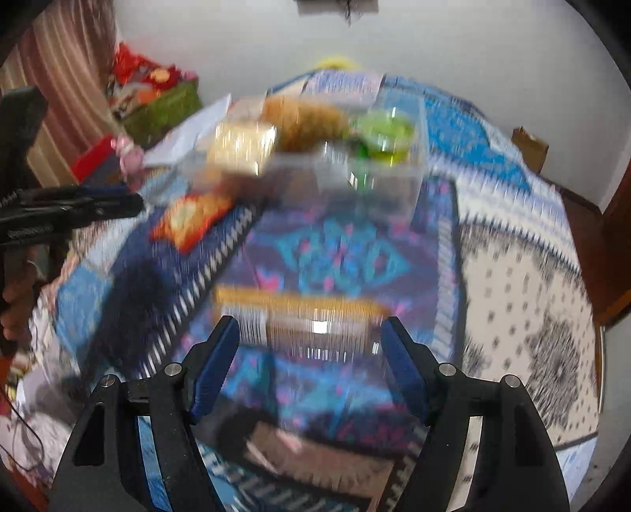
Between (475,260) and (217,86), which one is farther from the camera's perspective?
(217,86)

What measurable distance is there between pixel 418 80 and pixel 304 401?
142.2 cm

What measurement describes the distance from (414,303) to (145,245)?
30.6 cm

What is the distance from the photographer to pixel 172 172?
432 mm

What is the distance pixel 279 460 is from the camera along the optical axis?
0.107 m

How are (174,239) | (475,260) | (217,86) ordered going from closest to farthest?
(475,260), (174,239), (217,86)

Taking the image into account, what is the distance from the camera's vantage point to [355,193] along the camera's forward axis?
0.201m

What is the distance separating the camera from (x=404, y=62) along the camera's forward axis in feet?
2.821

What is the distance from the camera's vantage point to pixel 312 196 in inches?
8.79

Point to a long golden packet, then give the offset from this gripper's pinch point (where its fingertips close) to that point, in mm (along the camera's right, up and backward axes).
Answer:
(300,311), offset (-6, 7, -14)

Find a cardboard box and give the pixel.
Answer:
(529,148)

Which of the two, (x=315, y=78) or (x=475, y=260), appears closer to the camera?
(x=475, y=260)

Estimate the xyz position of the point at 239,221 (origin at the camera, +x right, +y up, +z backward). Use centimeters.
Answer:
(-7.3, 4.3, -25.2)

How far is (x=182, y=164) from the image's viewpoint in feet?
0.766

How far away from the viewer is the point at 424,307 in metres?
0.161

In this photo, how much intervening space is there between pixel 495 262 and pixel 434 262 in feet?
0.208

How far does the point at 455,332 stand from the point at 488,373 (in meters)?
0.040

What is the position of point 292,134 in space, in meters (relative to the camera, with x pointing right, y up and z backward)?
(-0.015, 0.119, -0.208)

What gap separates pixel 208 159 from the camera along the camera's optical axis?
0.229 meters
